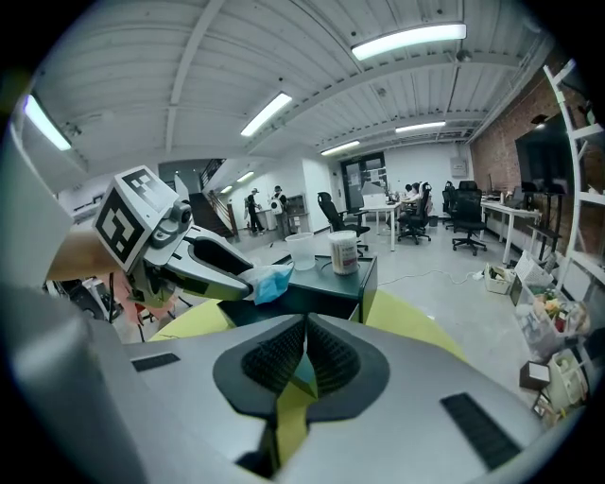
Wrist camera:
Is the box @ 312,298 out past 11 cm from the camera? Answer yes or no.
Yes
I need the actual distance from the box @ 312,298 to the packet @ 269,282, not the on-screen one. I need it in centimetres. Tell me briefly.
The distance separating the box @ 312,298 and the packet @ 269,282 is roughly 12 cm.
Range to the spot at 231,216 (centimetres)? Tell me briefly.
The z-distance from the camera to the spot at 231,216 is 483 cm.
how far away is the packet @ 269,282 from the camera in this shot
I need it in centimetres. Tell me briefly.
Measured from the camera, the packet @ 269,282 is 16 cm away.
